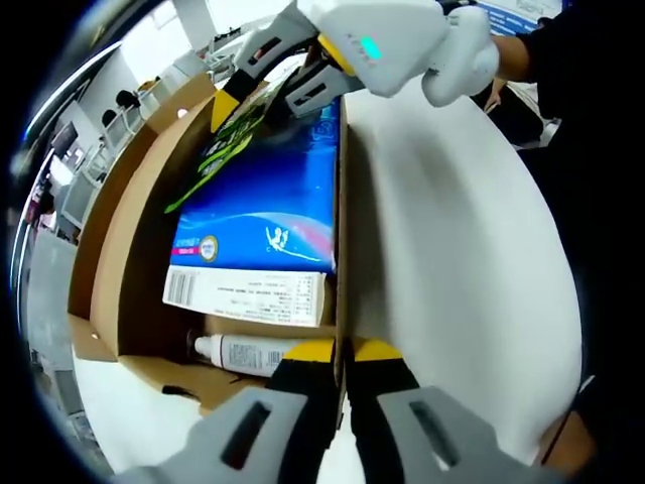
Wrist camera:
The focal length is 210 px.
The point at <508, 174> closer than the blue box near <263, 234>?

no

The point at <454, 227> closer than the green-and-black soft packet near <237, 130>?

no

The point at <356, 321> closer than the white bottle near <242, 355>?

no

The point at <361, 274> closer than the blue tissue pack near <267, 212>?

no

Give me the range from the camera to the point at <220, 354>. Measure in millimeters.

124 millimeters

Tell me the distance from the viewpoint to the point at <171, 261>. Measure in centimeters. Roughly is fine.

13 centimeters

